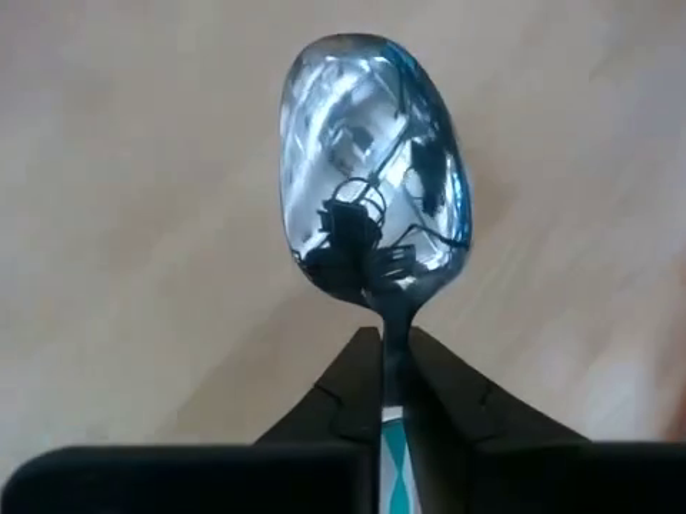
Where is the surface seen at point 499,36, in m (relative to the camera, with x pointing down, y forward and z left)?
(-0.100, 0.209, -0.071)

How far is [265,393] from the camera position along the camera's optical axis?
0.175m

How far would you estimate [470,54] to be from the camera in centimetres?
20.4

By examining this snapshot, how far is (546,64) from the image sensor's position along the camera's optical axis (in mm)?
217

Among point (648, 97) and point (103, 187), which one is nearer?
point (103, 187)

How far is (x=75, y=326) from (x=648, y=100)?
0.927 feet

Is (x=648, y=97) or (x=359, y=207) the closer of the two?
(x=359, y=207)

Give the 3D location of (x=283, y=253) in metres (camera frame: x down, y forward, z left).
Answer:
(-0.001, 0.177, 0.023)

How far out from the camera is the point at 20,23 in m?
0.148

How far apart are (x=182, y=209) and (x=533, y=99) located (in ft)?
0.539

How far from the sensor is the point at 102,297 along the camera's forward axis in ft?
0.513

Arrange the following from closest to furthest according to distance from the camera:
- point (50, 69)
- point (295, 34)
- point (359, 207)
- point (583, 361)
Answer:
point (359, 207) < point (50, 69) < point (295, 34) < point (583, 361)

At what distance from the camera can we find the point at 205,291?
0.168 meters

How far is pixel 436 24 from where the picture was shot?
0.650 ft

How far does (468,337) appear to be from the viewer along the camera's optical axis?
0.204 m

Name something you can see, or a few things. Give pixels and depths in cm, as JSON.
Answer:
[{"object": "spoon", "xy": [372, 163], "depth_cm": 9.0}]

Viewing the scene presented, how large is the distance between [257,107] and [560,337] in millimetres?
173

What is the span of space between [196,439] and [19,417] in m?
0.057
